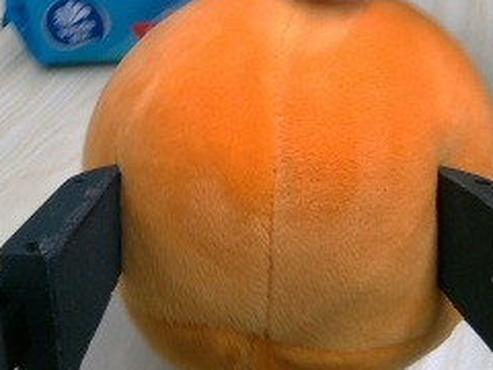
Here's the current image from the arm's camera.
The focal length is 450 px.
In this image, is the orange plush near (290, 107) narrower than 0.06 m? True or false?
False
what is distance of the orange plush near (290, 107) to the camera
Approx. 7.7 cm
